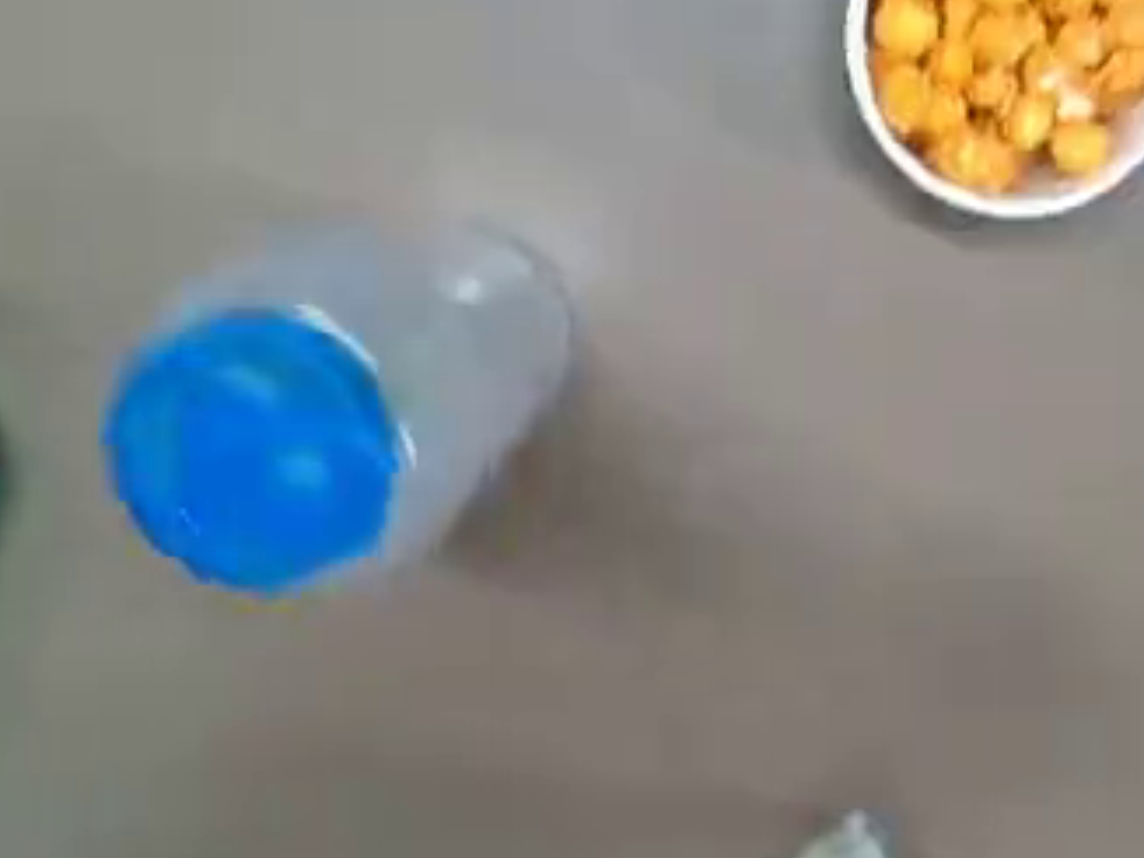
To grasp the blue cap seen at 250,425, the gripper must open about 0.063m.
